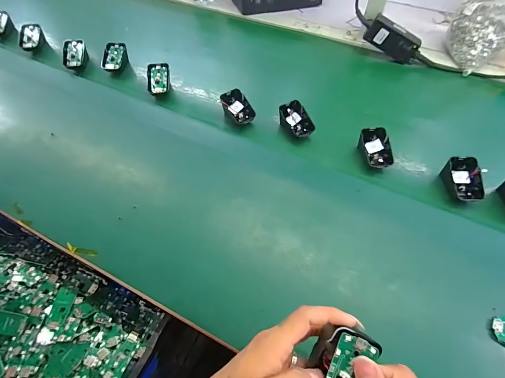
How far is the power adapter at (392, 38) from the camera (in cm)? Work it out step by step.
Edges: (369, 25), (415, 54)
True span ≈ 12.0 cm
Span in pixels = √((415 − 369)² + (54 − 25)²) = 54 px
Focal length ≈ 280 px
Distance = focal length × true span ÷ span in pixels = 280 × 12.0 ÷ 54 = 62.2 cm
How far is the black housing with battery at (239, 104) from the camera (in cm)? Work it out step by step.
Edges: (227, 91), (247, 124)
True span ≈ 7.2 cm
Span in pixels = √((247 − 227)² + (124 − 91)²) = 39 px
Distance = focal length × true span ÷ span in pixels = 280 × 7.2 ÷ 39 = 51.7 cm
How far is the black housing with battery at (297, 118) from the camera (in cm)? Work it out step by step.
Edges: (284, 103), (305, 137)
True span ≈ 7.1 cm
Span in pixels = √((305 − 284)² + (137 − 103)²) = 40 px
Distance = focal length × true span ÷ span in pixels = 280 × 7.1 ÷ 40 = 49.7 cm
